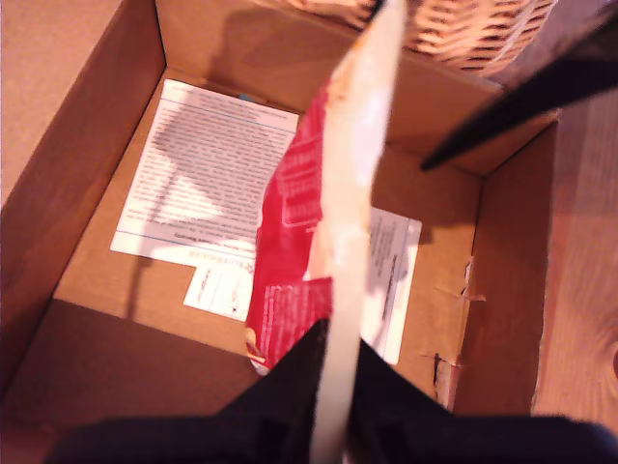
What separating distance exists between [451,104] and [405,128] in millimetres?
31

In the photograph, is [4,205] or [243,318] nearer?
[4,205]

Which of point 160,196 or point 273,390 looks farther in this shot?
point 160,196

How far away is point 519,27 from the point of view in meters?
0.21

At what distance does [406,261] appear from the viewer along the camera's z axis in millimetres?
237

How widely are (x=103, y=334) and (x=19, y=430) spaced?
0.05 meters

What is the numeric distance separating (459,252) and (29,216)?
205mm

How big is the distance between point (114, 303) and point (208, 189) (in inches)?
2.80

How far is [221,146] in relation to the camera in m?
0.24

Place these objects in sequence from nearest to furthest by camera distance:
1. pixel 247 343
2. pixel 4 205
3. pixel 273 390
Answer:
pixel 273 390
pixel 4 205
pixel 247 343

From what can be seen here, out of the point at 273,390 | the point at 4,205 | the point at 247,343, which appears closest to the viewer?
the point at 273,390

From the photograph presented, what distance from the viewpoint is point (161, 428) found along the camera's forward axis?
0.186 ft

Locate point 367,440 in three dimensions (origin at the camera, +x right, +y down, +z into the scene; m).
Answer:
(0.009, 0.037, 0.080)

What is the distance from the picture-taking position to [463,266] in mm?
243

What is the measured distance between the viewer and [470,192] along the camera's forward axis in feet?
0.85

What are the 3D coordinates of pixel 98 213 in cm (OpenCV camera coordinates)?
(-10.7, -1.2, 21.6)

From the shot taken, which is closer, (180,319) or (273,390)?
(273,390)

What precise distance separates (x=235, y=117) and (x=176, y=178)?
0.05m

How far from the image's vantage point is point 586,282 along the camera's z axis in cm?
25.8

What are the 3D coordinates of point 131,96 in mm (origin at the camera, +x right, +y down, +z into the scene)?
(-91, -69, 216)

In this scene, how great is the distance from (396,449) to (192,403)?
15.5 cm

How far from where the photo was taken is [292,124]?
250 mm

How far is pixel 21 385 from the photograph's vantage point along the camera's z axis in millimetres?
187
